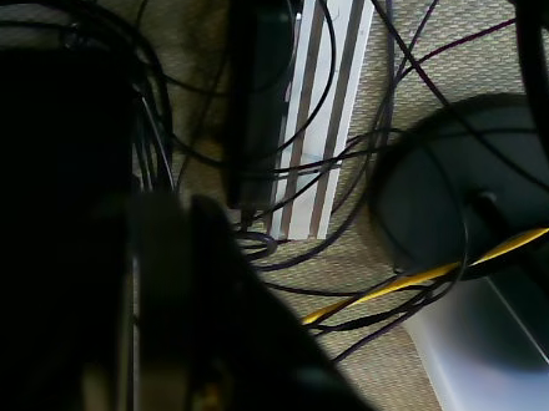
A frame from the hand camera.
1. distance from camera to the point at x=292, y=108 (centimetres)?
64.5
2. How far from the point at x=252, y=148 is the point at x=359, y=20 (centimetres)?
14.3
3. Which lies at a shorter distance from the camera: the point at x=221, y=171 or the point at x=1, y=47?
point at x=1, y=47
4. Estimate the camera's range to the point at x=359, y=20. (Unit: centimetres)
61.3
